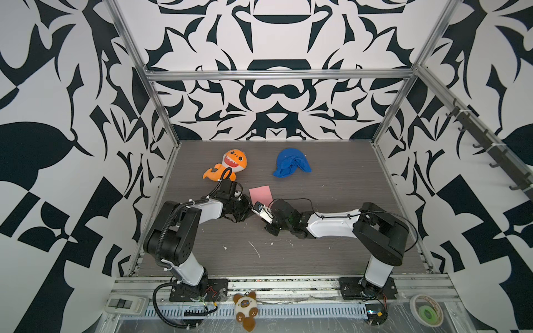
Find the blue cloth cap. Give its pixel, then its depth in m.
(288, 161), 1.065 m
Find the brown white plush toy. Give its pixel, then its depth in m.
(246, 309), 0.688 m
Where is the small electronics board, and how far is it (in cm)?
(377, 314), 71.3 cm
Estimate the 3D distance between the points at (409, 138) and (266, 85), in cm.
73.5
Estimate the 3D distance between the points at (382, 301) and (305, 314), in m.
0.269
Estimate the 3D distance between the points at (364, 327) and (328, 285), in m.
0.153
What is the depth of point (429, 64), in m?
0.902
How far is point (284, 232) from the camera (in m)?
0.899
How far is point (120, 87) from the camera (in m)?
0.818
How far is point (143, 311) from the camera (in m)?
0.702
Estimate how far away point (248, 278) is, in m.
0.783
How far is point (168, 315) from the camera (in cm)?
71.0
